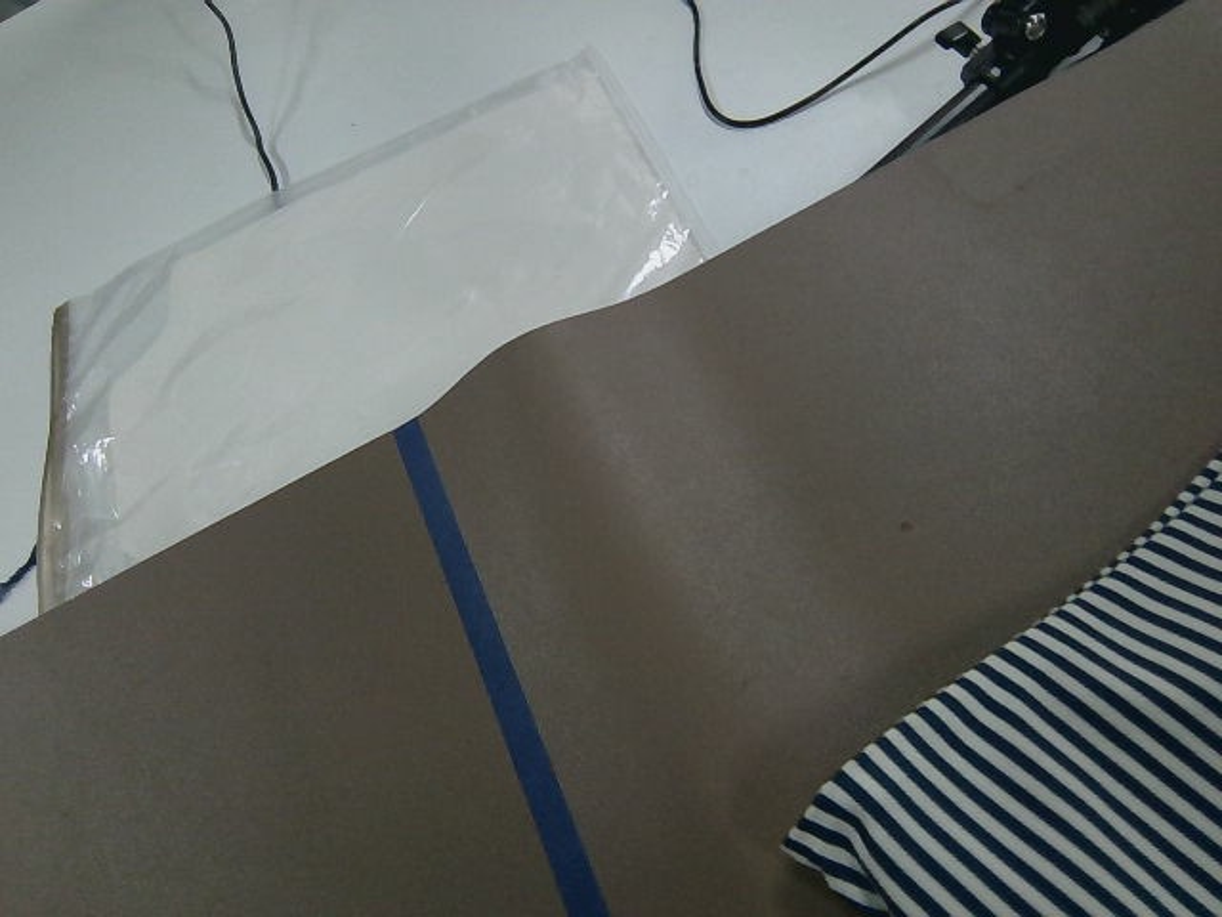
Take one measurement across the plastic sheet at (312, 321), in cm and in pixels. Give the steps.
Physical size ≈ 37.4 cm
Endpoints: (48, 460), (648, 145)
Apparent size = √((648 − 48)² + (460 − 145)²) = 678 px
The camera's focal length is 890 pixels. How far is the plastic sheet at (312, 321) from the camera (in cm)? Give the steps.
Distance = focal length × physical size / apparent size = 890 × 37.4 / 678 = 49.1 cm
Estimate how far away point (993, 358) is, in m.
0.263
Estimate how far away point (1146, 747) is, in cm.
19.5
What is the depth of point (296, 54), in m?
0.614
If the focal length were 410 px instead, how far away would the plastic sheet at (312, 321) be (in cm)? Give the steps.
Distance = focal length × physical size / apparent size = 410 × 37.4 / 678 = 22.6 cm
